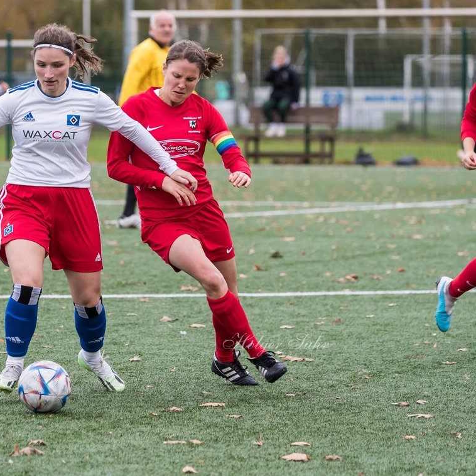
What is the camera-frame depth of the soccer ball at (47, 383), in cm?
919.5
